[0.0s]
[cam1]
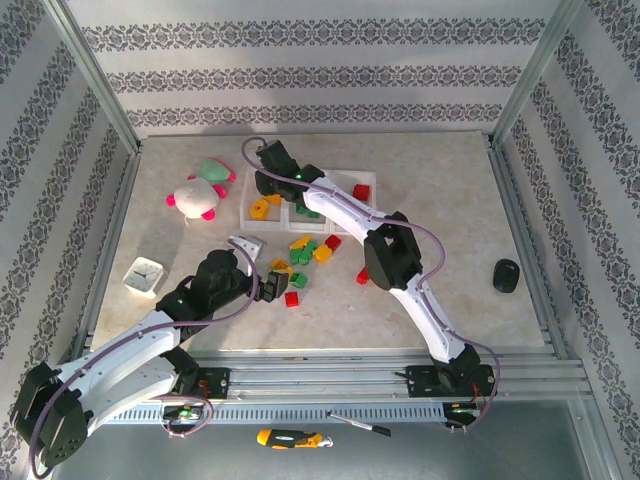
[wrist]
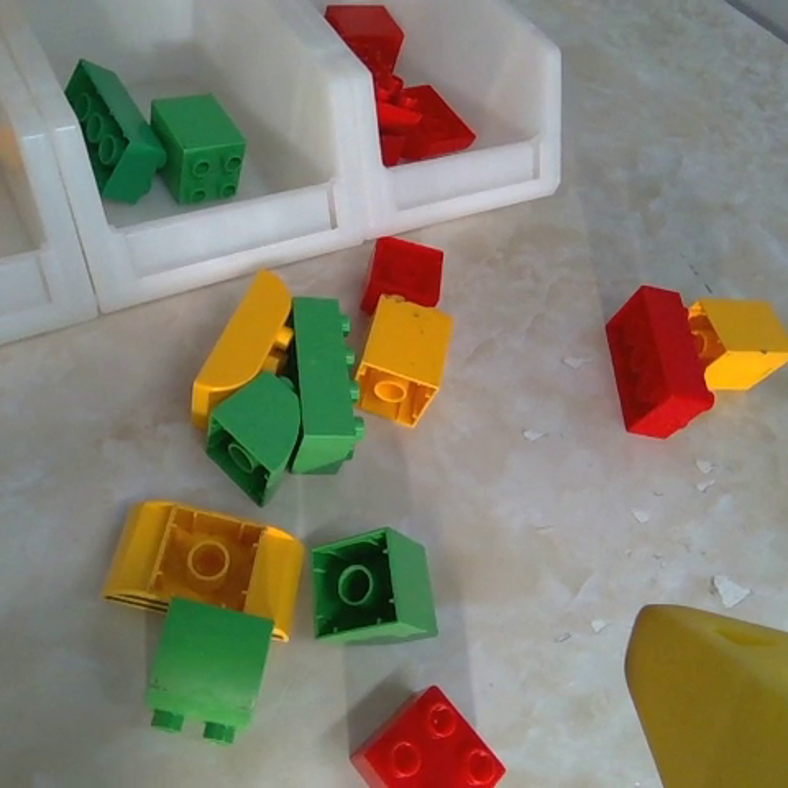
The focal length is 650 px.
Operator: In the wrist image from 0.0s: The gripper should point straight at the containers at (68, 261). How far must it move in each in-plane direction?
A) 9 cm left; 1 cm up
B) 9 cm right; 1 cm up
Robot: A) 9 cm left; 1 cm up
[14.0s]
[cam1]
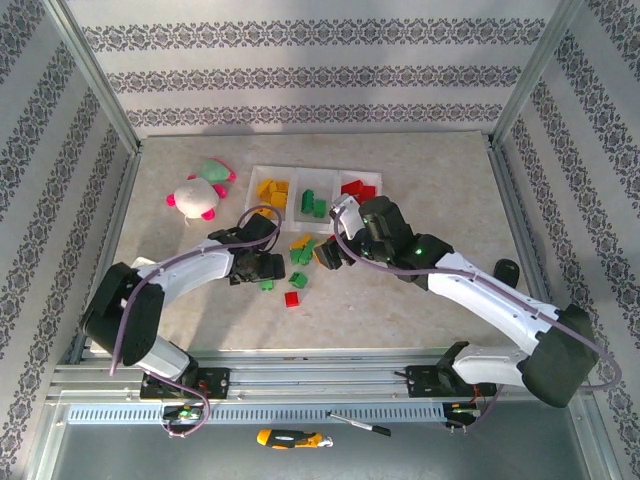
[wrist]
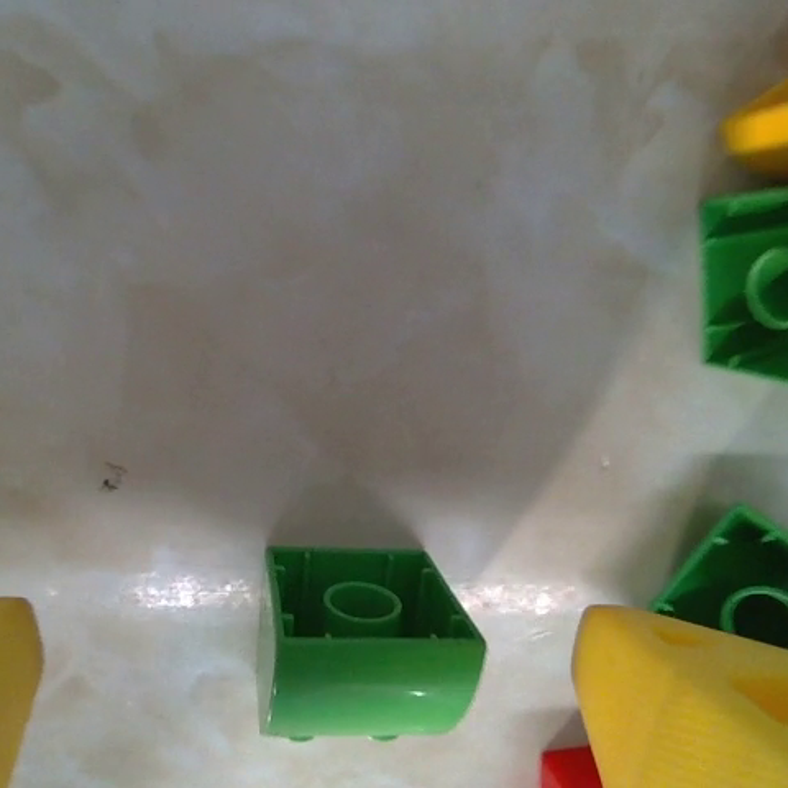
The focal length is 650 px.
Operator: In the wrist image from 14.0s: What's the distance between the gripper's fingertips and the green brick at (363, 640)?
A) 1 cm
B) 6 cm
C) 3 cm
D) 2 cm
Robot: A) 1 cm
